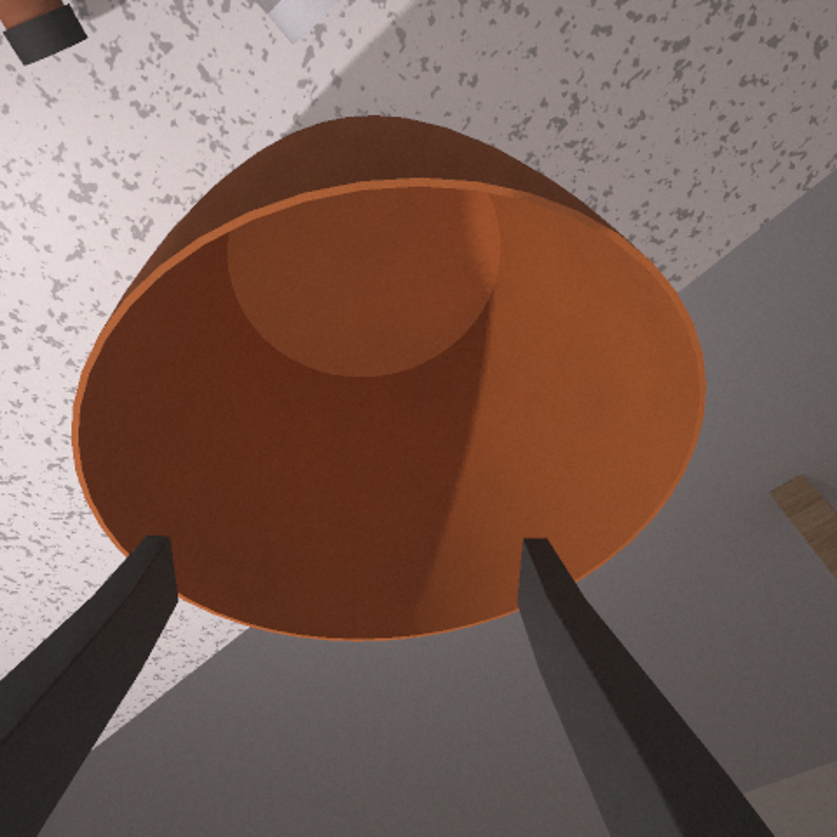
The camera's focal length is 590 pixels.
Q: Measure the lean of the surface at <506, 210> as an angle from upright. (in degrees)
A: 15°
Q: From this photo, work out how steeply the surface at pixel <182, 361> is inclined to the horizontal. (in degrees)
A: 79°
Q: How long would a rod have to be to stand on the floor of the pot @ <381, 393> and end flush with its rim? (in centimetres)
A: 18.3 centimeters
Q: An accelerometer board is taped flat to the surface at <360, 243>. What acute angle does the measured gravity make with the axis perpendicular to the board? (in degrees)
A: 0°
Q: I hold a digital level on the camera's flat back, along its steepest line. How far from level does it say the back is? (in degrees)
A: 42°
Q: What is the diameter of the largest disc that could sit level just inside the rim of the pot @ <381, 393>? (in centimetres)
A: 22.8 centimeters
